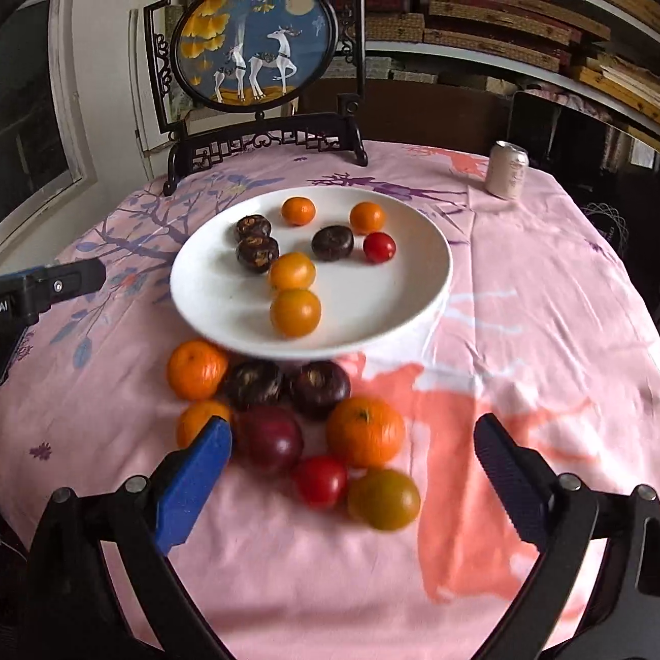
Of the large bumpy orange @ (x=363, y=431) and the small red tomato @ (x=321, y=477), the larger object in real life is the large bumpy orange.
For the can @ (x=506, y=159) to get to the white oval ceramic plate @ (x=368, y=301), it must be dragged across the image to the left.
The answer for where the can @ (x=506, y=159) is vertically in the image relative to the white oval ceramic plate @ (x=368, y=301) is up.
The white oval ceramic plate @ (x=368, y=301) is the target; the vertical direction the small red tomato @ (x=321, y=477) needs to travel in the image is up.
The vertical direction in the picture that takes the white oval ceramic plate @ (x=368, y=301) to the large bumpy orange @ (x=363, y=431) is down.
